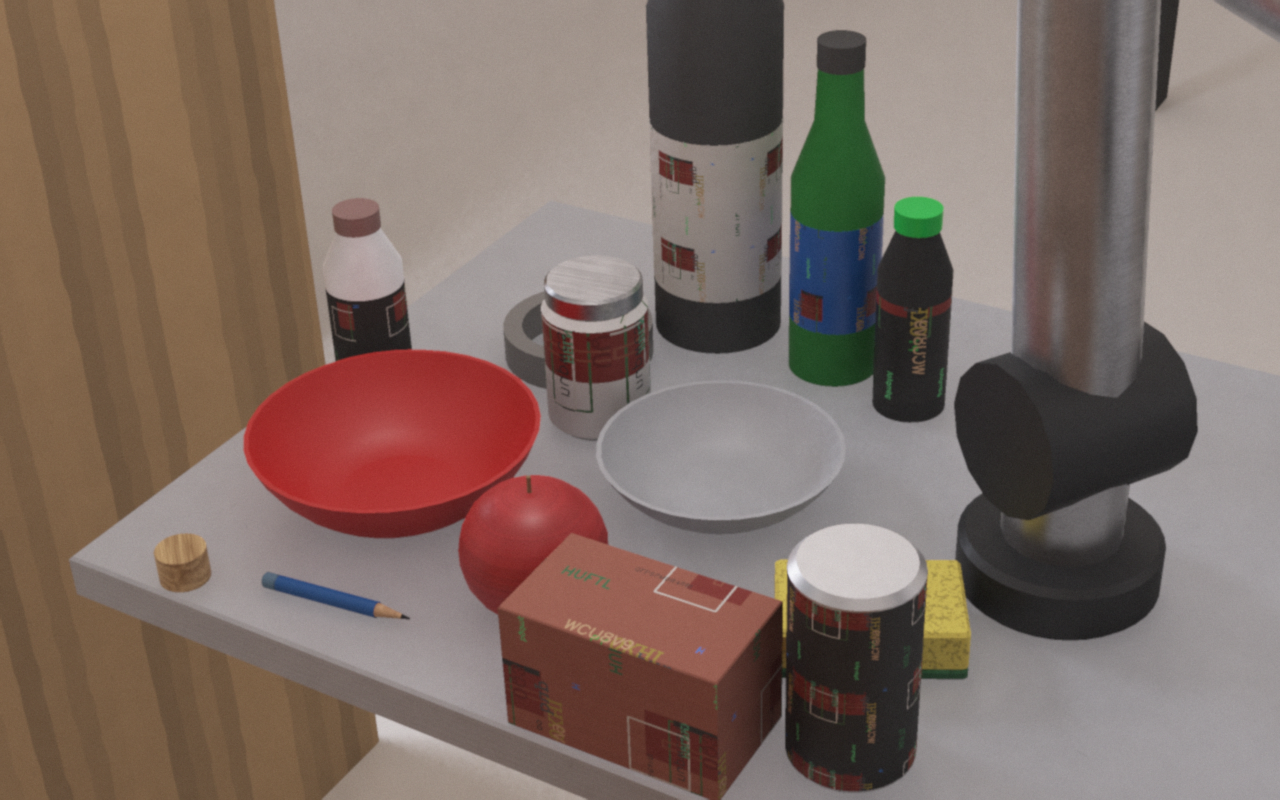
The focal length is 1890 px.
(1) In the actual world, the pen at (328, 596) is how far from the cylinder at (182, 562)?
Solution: 8.7 cm
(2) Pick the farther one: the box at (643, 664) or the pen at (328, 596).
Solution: the pen
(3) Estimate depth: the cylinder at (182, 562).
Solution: 107.3 cm
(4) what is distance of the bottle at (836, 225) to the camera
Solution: 118.3 cm
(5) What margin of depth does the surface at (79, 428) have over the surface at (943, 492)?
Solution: 34.2 cm
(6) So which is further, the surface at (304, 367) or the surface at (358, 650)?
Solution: the surface at (304, 367)
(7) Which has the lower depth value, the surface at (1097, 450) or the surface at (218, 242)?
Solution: the surface at (1097, 450)
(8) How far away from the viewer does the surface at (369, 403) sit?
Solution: 120.1 cm
